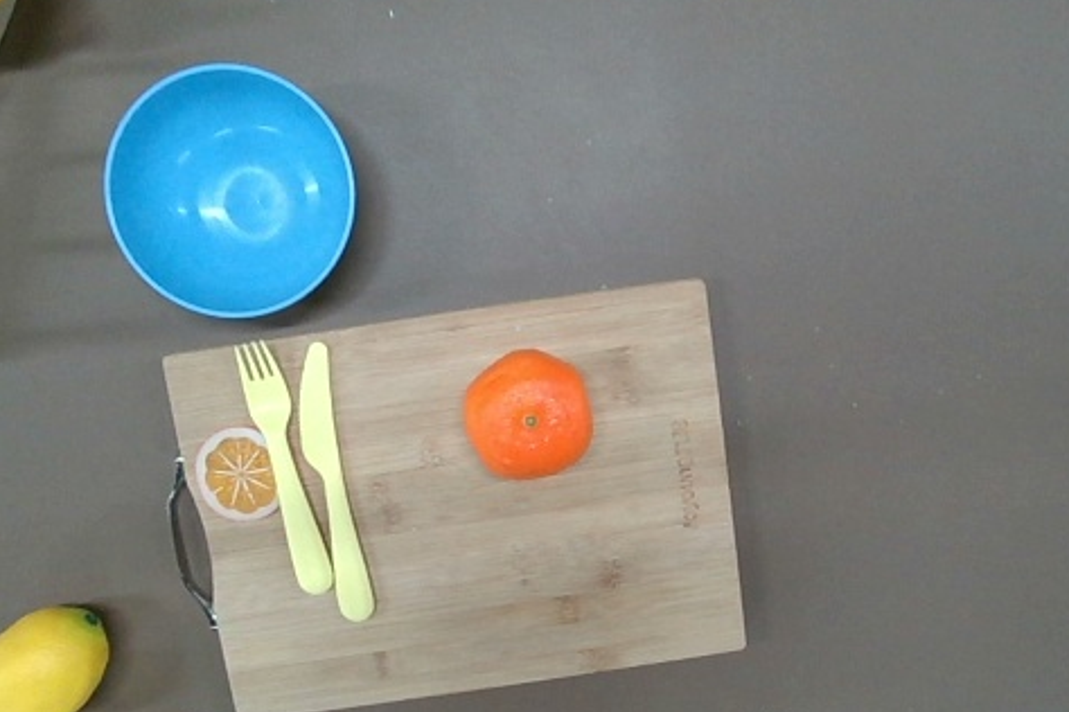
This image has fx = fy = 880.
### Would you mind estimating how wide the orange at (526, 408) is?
7.0cm or so.

